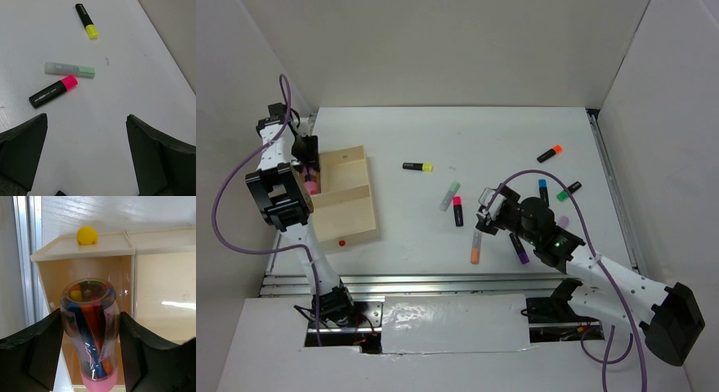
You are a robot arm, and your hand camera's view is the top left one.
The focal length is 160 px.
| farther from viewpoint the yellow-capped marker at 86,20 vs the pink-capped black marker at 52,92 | the yellow-capped marker |
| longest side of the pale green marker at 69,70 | 11.5 cm |
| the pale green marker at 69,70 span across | 2.3 cm |
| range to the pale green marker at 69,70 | 34.9 cm |
